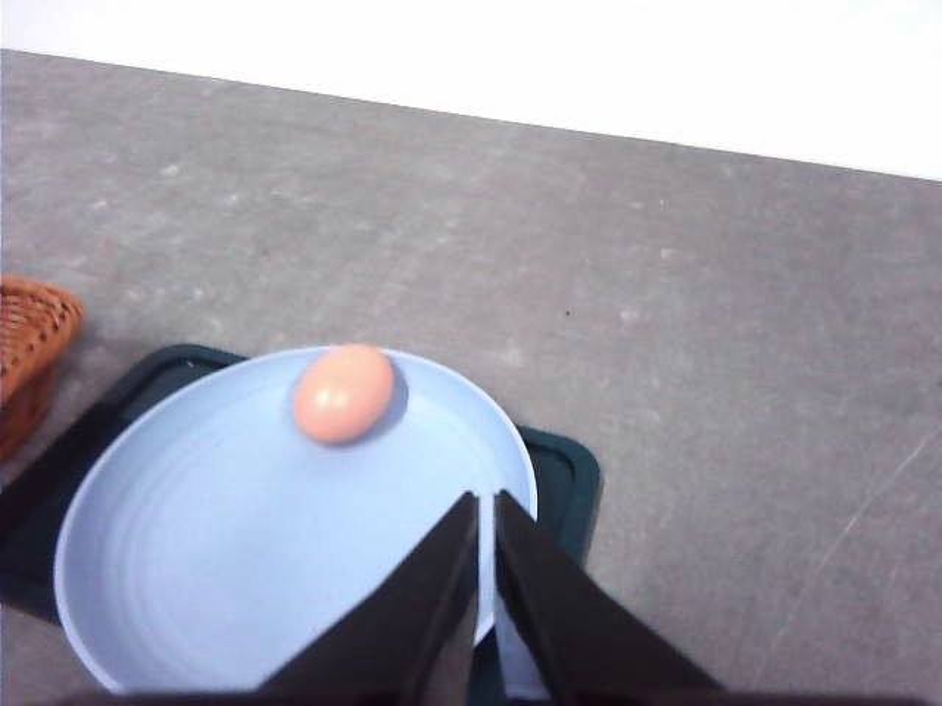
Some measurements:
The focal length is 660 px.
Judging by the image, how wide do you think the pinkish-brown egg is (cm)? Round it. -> It's about 6 cm across.
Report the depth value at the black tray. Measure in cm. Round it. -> 32 cm from the camera.
